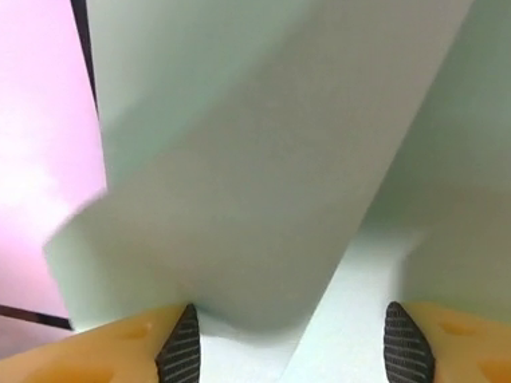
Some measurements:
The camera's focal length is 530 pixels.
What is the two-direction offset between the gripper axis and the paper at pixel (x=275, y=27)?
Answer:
left by 0.3 centimetres, then up by 5.0 centimetres
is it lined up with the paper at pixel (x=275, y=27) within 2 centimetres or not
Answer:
no
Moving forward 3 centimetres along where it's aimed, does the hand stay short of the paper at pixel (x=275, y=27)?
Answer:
no
